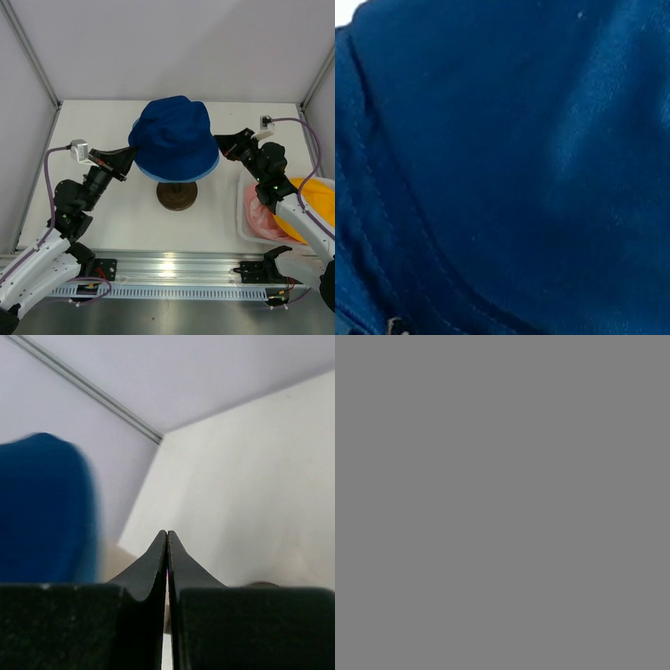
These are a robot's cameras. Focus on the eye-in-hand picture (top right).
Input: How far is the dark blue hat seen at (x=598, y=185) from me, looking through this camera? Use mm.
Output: The camera is 157 millimetres from the dark blue hat seen at (x=598, y=185).
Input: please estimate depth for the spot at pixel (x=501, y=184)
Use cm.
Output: 15.3 centimetres, roughly.
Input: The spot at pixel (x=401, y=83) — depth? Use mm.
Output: I'd estimate 159 millimetres.
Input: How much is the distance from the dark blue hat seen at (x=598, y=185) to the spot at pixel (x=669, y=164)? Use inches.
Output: That's roughly 0.7 inches.
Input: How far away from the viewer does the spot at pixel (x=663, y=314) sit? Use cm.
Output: 16.2 centimetres from the camera.
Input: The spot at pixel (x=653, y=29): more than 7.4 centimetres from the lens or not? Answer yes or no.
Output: yes
